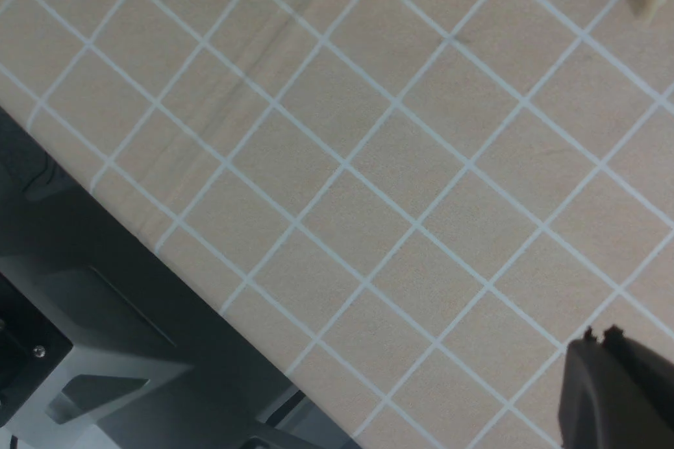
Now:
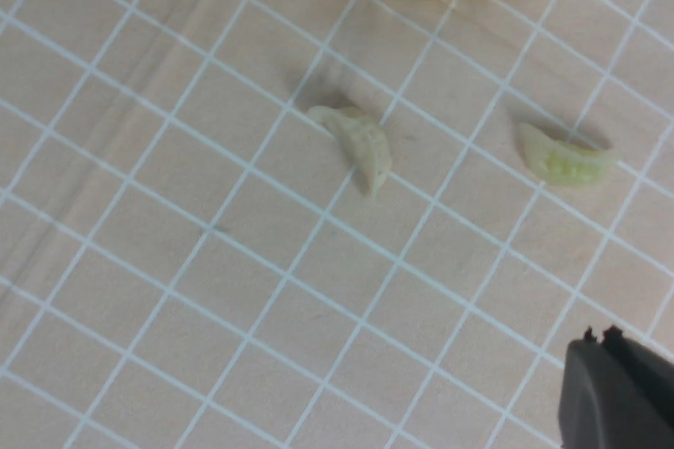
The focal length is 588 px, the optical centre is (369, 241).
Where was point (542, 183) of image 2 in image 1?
out of view
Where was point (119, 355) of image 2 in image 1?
[337, 164]
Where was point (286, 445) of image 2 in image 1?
[490, 284]
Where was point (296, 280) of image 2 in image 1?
[533, 108]
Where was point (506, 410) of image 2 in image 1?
out of view
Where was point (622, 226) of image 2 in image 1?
out of view
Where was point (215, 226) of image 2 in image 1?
[455, 36]
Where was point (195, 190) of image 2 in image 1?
out of view
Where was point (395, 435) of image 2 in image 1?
[614, 295]
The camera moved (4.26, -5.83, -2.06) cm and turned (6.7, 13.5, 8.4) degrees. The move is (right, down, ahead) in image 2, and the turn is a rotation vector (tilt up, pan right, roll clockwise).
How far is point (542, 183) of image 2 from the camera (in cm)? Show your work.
In image 1: out of view, so can't triangulate
Depth: about 34.8 cm
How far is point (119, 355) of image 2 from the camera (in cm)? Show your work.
In image 1: (337, 164)
Lens distortion: small
Without the rotation = (337, 164) rotated by (-6.7, -13.5, -8.4) degrees = (188, 248)
Disparity in y = 248 - 355 = -107 px
Pixels from centre = 248 - 241 = 7 px
Depth = (focal length * move down - pixels from centre * move ahead) / disparity = (588 * (-5.83) - 7 * (-2.06)) / (-107) = (-3428.04 - (-14.42)) / (-107) = -3413.62 / (-107) = 31.9 cm
